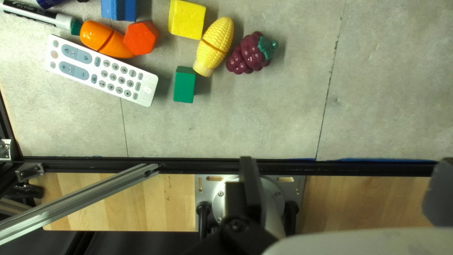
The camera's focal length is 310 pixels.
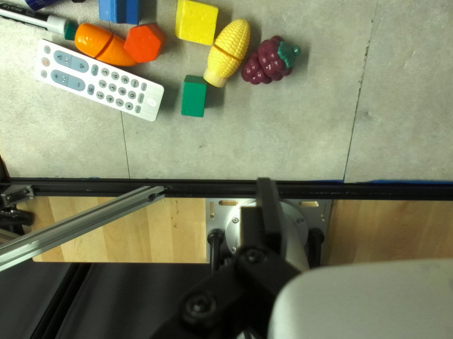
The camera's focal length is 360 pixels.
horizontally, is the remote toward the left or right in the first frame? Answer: Left.
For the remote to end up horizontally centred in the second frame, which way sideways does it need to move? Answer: Right.
